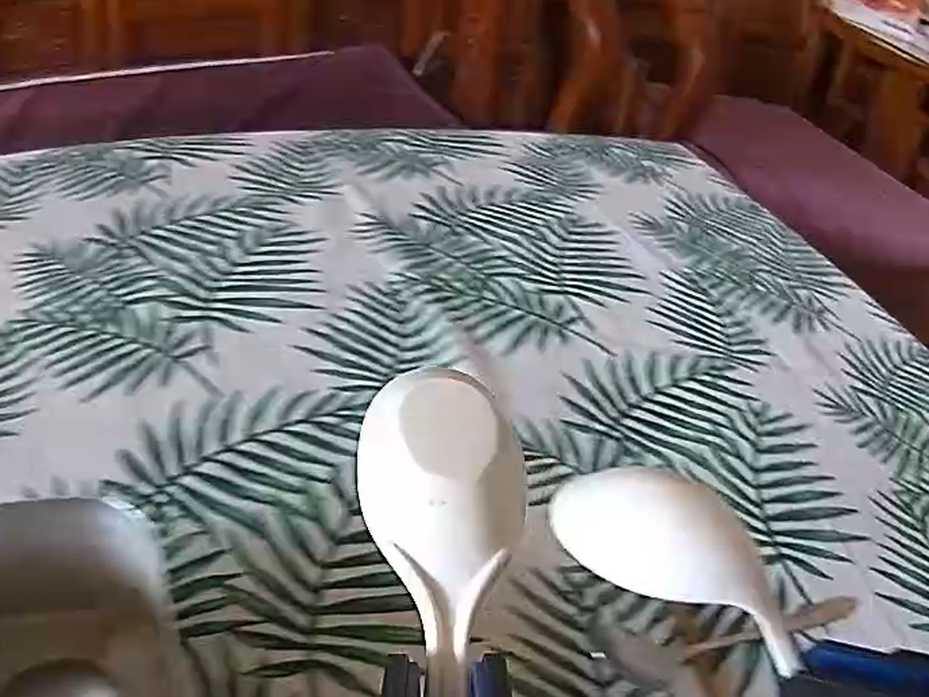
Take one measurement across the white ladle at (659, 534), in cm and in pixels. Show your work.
True span ≈ 6.7 cm
Endpoints: (567, 483), (777, 600)
Span in pixels = √((777 - 567)² + (600 - 483)²) = 240 px
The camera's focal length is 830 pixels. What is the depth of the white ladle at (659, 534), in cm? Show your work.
Distance from the camera = focal length × true span / span in pixels = 830 × 6.7 / 240 = 23.2 cm
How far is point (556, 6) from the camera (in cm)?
79.4
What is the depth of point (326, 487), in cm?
32.9
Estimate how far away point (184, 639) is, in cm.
26.7
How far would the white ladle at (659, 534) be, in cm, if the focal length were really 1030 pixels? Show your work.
Distance from the camera = focal length × true span / span in pixels = 1030 × 6.7 / 240 = 28.8 cm
